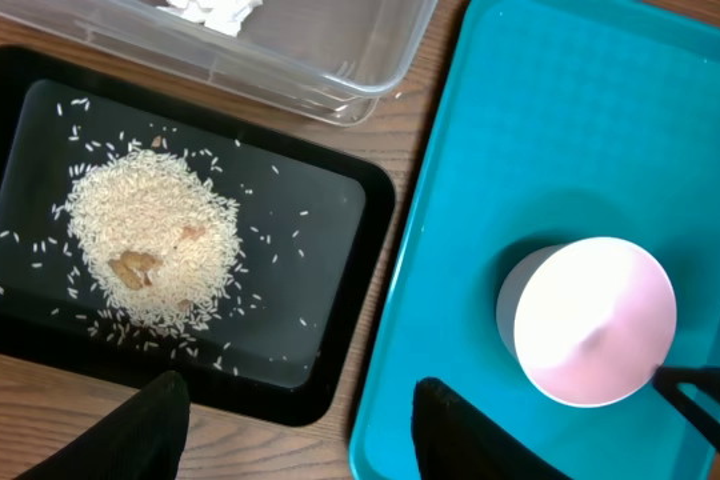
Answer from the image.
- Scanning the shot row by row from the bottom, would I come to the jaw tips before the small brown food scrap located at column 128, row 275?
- yep
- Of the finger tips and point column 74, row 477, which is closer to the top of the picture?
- the finger tips
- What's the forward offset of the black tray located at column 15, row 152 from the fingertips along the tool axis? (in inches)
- 8.5 inches
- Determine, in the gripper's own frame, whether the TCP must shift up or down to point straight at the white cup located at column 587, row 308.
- down
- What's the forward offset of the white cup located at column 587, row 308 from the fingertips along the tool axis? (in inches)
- 8.0 inches
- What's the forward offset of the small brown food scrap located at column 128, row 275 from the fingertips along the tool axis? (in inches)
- 7.6 inches
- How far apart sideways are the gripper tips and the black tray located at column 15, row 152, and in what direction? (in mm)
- left by 195 millimetres
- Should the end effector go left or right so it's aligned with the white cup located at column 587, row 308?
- right
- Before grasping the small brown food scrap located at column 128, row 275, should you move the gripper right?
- nope
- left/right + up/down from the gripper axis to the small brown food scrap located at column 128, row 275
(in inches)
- left by 4.8 inches, down by 3.3 inches
